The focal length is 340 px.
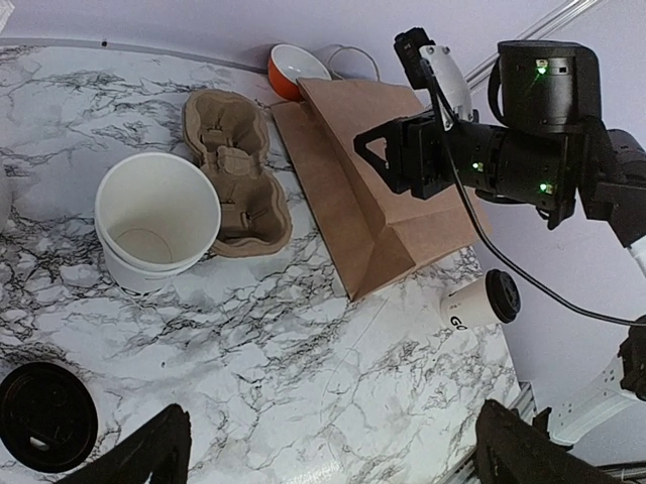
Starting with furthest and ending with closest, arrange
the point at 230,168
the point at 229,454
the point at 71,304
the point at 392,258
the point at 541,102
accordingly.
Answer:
the point at 392,258
the point at 230,168
the point at 229,454
the point at 71,304
the point at 541,102

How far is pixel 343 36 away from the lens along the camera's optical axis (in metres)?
0.536

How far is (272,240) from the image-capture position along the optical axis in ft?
1.159

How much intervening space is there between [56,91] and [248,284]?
0.344 meters

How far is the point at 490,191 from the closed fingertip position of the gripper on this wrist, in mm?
225

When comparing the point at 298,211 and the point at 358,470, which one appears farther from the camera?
the point at 298,211

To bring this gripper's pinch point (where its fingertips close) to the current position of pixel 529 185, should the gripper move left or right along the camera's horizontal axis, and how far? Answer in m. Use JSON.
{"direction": "right", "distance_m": 0.144}

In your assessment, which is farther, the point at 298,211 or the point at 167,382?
the point at 298,211

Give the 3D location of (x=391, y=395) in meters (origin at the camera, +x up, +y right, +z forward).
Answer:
(-0.195, 0.082, 0.419)

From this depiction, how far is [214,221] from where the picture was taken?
23.4 centimetres

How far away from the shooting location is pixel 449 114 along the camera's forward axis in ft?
0.842

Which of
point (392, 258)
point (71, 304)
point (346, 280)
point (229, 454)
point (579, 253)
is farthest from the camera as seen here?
point (579, 253)

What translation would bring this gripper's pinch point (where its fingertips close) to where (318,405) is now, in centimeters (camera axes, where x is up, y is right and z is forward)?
(-12.2, -1.3, 26.1)

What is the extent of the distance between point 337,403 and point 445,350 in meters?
0.237

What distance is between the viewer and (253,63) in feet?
1.738

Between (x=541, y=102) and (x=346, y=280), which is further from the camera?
(x=346, y=280)

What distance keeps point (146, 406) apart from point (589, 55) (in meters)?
0.432

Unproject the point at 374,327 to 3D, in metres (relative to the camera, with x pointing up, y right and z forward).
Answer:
(-0.106, 0.062, 0.451)

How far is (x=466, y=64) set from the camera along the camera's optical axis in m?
0.682

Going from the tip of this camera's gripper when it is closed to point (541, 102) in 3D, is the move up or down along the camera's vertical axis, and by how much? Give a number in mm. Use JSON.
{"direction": "up", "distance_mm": 148}

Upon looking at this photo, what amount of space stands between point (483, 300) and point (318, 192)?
0.292 metres

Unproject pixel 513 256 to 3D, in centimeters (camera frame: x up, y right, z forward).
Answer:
(-1.8, 42.5, 71.1)

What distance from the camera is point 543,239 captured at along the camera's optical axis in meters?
0.652

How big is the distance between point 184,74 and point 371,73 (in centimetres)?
39.4

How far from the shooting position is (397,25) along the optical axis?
0.535 m

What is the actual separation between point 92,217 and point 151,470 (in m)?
0.301

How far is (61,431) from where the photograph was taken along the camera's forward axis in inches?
7.54
